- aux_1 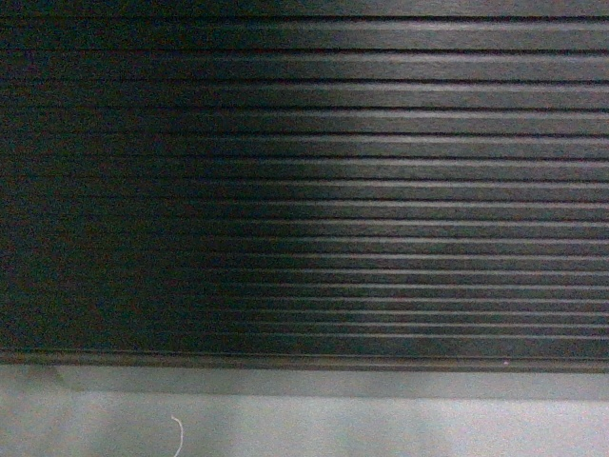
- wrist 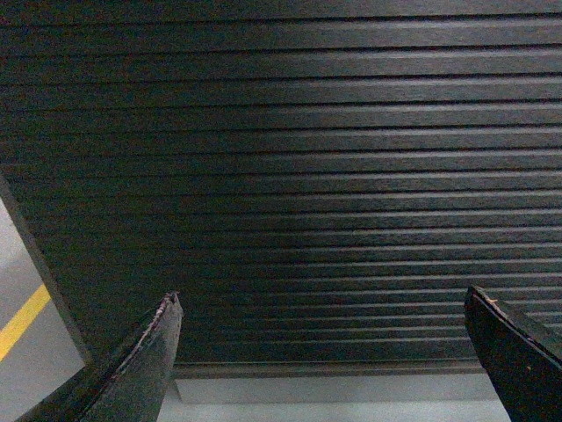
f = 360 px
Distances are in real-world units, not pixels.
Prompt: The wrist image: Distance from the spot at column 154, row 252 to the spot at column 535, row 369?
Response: Roughly 0.392 meters in a straight line.

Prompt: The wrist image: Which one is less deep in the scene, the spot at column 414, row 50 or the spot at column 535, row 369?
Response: Looks like the spot at column 535, row 369.

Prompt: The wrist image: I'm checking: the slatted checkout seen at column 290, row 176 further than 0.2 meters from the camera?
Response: Yes

